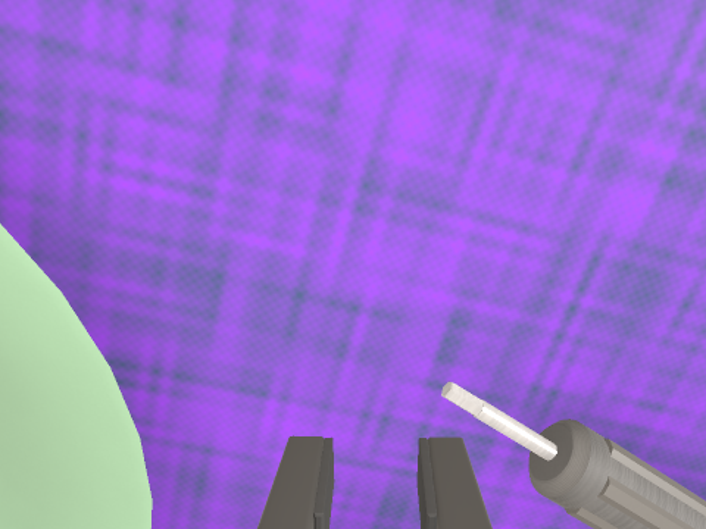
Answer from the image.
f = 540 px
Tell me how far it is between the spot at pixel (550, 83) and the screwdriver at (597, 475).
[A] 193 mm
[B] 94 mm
B
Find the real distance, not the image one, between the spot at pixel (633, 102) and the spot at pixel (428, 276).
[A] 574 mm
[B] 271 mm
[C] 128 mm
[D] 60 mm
D
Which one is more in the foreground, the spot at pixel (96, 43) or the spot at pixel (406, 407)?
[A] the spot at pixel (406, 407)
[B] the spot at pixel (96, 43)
B
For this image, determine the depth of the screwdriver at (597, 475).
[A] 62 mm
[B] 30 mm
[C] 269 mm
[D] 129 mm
D
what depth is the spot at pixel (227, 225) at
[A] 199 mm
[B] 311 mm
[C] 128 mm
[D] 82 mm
C
